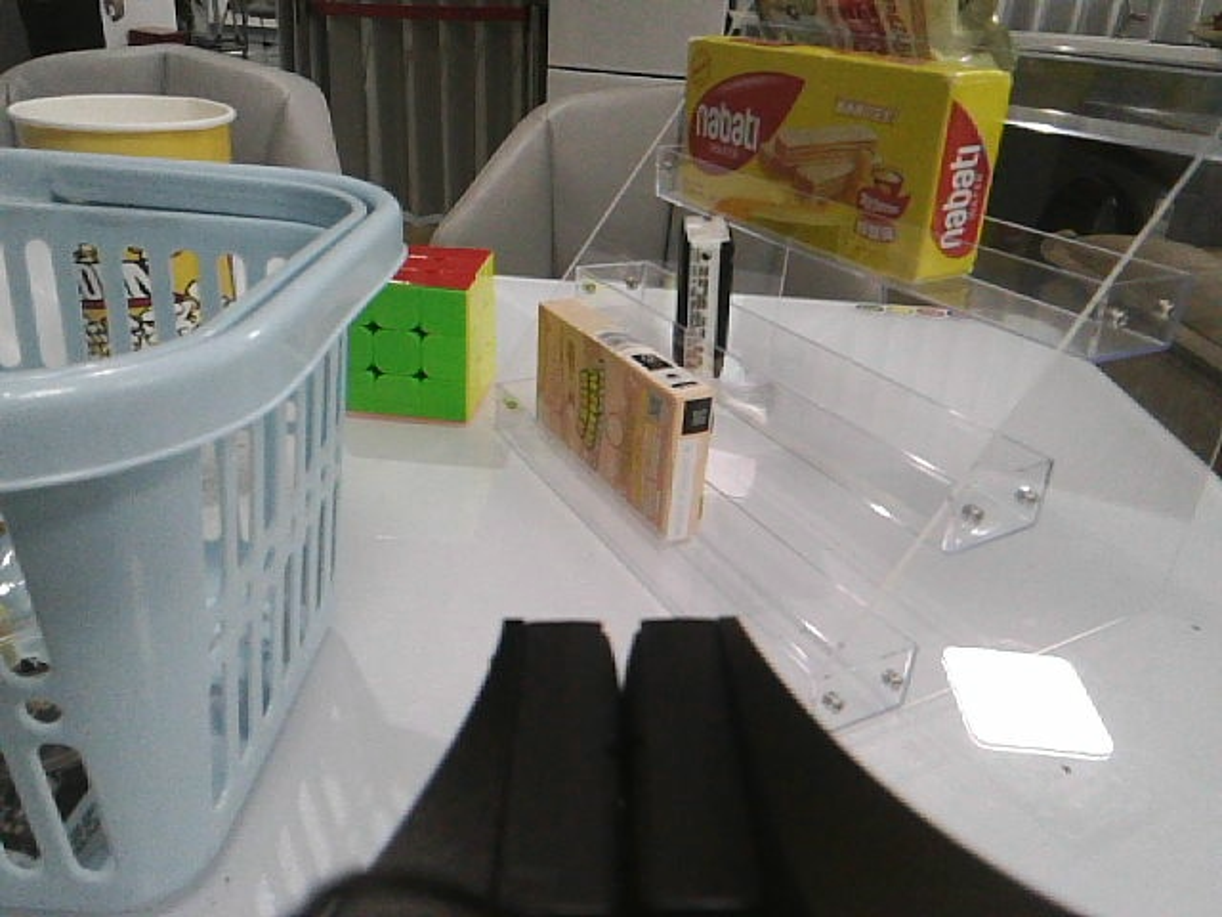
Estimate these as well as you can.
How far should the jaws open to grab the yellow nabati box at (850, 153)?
0.089 m.

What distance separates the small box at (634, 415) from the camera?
0.485 m.

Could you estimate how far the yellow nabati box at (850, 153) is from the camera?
0.442 m.

